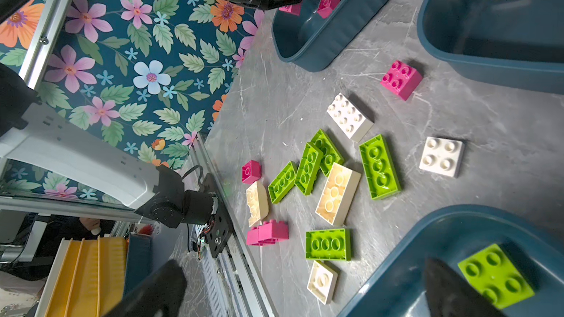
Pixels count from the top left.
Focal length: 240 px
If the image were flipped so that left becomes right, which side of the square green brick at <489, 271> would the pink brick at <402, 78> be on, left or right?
Right
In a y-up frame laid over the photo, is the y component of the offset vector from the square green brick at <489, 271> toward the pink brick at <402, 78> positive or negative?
Positive
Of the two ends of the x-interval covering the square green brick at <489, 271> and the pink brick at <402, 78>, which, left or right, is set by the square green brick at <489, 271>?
Right
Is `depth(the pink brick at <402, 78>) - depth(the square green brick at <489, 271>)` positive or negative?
Positive
